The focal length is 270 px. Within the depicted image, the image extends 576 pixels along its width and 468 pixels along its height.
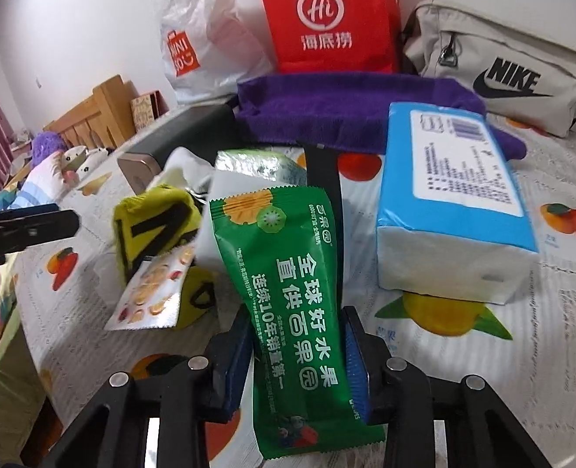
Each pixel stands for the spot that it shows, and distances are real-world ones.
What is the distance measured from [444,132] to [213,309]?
200mm

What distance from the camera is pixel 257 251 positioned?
10.8 centimetres

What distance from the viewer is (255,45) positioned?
0.44m

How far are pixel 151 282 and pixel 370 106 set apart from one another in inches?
13.56

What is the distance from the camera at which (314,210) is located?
114 millimetres

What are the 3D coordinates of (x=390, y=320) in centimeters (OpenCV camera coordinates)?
(5.7, 4.8, 13.7)

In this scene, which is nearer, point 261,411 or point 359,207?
point 261,411

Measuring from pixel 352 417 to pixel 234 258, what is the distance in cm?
7.9

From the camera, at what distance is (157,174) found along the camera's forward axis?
0.22m

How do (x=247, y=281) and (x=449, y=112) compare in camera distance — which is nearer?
(x=247, y=281)

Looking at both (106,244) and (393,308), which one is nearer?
(393,308)

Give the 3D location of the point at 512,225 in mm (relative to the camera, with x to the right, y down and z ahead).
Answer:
(109, -5, 97)

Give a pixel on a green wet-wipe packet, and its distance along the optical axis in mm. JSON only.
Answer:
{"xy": [292, 296], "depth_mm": 104}

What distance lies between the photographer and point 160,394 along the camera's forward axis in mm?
64

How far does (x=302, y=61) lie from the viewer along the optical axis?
430 mm

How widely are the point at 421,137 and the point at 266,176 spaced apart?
0.349 feet

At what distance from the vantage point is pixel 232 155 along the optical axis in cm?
16.3

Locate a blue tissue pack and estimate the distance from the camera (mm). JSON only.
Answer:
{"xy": [454, 200], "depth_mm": 114}

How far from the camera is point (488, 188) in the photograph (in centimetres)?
11.5
